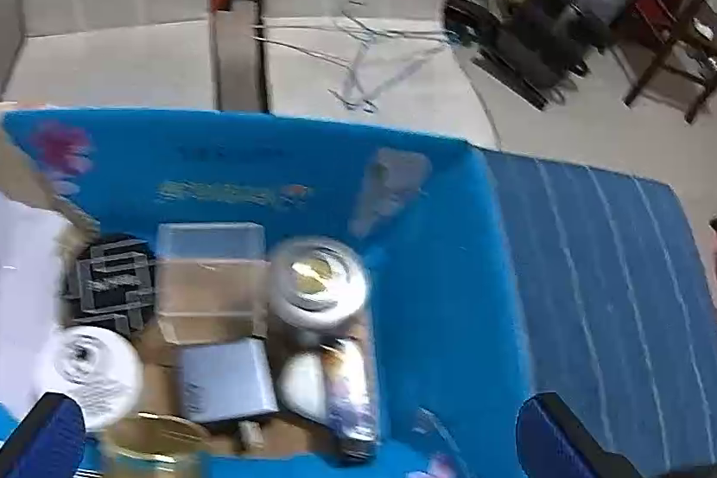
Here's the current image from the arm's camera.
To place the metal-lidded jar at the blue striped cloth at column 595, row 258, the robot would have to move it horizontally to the right in the image.
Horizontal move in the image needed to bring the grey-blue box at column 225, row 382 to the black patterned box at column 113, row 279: left.
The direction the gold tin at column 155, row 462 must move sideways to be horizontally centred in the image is right.
